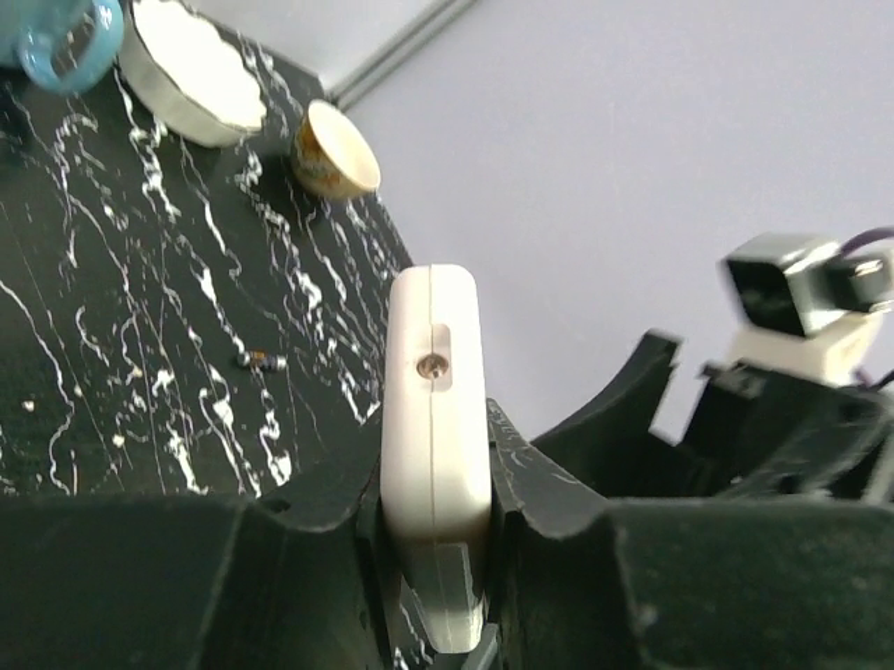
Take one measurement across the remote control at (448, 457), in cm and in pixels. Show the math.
Physical size ≈ 1.7 cm
Edge pixels: (380, 457), (489, 457)
Size in the image = 489 − 380 = 109 px
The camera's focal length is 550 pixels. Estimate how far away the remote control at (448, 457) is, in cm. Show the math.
Depth = focal length × physical size / size in the image = 550 × 1.7 / 109 = 8.6 cm
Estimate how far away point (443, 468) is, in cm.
8.3
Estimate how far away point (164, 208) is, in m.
0.432
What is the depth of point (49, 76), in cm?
36.2
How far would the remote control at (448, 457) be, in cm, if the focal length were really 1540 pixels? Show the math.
Depth = focal length × physical size / size in the image = 1540 × 1.7 / 109 = 24.0 cm
